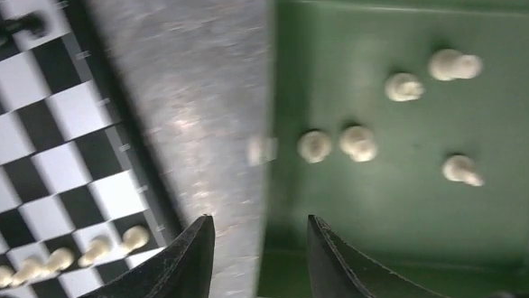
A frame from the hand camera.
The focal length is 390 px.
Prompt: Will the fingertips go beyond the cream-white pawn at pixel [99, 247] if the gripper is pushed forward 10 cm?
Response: Yes

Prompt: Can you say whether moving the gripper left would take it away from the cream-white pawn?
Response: No

